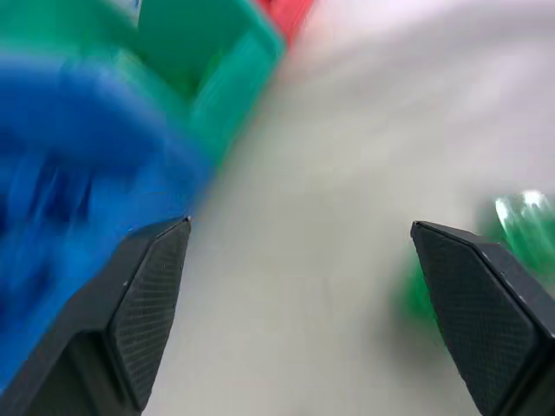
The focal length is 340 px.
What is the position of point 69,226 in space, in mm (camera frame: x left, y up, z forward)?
(114, -10, 186)

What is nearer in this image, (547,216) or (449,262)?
(449,262)

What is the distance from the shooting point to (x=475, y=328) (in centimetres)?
7.1

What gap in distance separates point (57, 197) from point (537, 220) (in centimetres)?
24.9

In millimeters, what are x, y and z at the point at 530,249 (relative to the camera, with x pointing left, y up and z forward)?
(-108, -17, 145)

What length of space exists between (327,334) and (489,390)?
0.080m

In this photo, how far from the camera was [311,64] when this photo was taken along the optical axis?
0.884ft

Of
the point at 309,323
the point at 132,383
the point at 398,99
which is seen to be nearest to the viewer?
the point at 132,383

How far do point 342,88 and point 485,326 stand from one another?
0.686 feet

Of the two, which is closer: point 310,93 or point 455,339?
point 455,339

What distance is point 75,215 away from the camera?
188 mm

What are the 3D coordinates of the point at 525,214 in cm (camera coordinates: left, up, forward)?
(-11.5, -0.2, 15.7)

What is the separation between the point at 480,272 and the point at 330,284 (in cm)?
8.9

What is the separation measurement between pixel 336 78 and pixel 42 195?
209mm

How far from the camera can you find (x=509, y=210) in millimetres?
160

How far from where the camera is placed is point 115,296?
0.060 meters

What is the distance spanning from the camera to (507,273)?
6.6cm

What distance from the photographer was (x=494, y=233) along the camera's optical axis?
0.153m

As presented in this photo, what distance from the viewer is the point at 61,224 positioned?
188mm

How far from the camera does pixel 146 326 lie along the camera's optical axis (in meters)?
0.068

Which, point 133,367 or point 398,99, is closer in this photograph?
point 133,367

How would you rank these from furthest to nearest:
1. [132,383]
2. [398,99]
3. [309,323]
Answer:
[398,99]
[309,323]
[132,383]
